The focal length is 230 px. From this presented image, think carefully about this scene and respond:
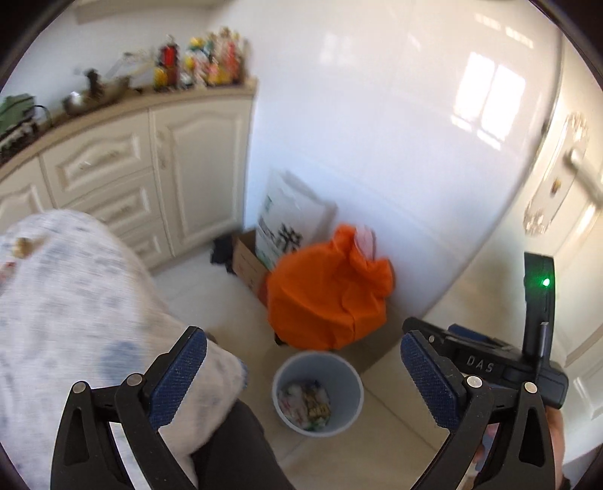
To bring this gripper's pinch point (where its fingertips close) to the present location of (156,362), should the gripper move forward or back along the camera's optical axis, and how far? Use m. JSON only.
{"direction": "back", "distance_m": 0.056}

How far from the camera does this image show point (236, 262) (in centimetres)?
100.7

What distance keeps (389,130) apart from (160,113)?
688 mm

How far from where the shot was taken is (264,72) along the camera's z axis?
0.66 meters

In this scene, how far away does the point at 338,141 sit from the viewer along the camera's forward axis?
2.029 feet

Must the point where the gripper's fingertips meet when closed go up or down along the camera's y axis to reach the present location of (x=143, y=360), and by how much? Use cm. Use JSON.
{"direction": "down", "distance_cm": 3.3}

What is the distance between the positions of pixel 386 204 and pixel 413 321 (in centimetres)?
49.1

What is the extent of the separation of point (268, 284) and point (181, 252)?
0.60 meters

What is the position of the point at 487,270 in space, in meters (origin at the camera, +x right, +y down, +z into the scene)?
(0.367, 0.012, 0.367)

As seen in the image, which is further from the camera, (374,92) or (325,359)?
(325,359)

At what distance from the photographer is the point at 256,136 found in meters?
0.85

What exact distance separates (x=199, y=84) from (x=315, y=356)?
1.03m

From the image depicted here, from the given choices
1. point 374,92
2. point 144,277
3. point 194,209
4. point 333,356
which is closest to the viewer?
point 144,277

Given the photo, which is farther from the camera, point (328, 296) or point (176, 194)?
point (176, 194)

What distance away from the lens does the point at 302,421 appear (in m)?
0.64

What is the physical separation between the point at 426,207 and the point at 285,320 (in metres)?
0.47

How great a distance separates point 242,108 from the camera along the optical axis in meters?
0.75

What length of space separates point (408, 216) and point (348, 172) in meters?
0.21

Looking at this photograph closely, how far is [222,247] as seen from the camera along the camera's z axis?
3.643 feet

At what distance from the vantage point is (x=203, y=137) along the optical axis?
723mm

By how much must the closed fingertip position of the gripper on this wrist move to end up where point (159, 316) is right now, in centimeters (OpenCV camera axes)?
(-11.9, 0.8, 3.7)

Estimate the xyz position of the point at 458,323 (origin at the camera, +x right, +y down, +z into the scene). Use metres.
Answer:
(0.358, 0.136, 0.450)

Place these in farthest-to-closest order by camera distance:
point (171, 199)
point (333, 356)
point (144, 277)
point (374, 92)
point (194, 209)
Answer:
point (194, 209), point (171, 199), point (333, 356), point (374, 92), point (144, 277)

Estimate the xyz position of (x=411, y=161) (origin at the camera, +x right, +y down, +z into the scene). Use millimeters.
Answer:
(265, -253, 498)

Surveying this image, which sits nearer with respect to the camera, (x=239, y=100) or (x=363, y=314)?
(x=363, y=314)

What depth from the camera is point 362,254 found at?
2.145 ft

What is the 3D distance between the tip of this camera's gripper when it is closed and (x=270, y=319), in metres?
0.53
